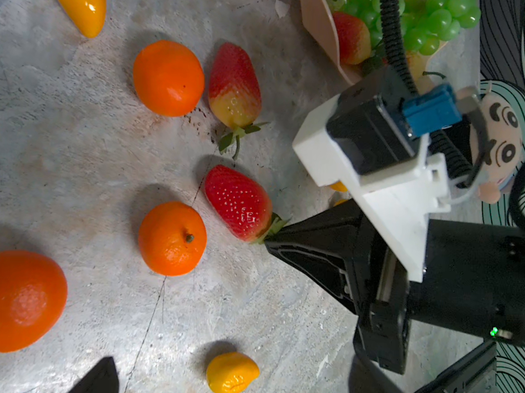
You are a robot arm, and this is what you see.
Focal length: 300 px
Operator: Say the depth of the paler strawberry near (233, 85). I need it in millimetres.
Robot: Close to 199 millimetres.
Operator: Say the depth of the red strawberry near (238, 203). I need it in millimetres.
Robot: Close to 209 millimetres.
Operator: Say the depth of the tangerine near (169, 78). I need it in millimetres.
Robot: Close to 172 millimetres.
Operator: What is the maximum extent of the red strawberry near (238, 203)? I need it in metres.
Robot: I make the red strawberry near (238, 203) about 0.06 metres.
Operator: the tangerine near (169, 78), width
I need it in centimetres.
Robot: Roughly 4 centimetres.
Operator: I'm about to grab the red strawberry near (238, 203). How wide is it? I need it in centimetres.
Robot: 4 centimetres
